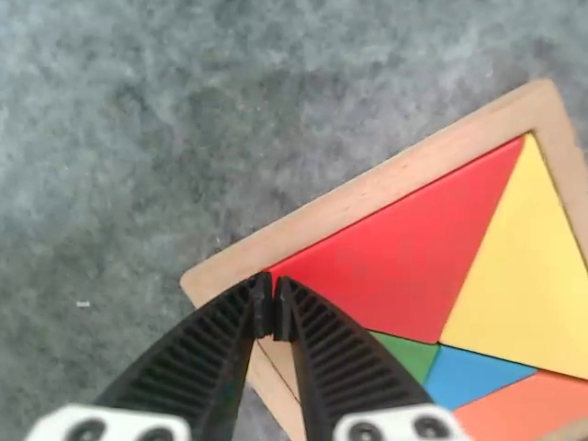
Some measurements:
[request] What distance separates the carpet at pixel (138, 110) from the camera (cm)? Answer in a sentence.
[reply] The carpet at pixel (138, 110) sits 12 cm from the camera.
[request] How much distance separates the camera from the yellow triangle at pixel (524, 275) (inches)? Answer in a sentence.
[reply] The distance from the camera to the yellow triangle at pixel (524, 275) is 5 in.
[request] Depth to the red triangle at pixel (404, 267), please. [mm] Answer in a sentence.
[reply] The depth of the red triangle at pixel (404, 267) is 136 mm.
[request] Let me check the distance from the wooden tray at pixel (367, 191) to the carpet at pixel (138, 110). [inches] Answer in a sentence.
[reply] The actual distance between the wooden tray at pixel (367, 191) and the carpet at pixel (138, 110) is close to 3 in.
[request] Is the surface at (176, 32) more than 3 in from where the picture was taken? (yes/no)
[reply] yes
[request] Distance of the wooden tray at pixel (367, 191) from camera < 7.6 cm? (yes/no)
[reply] no
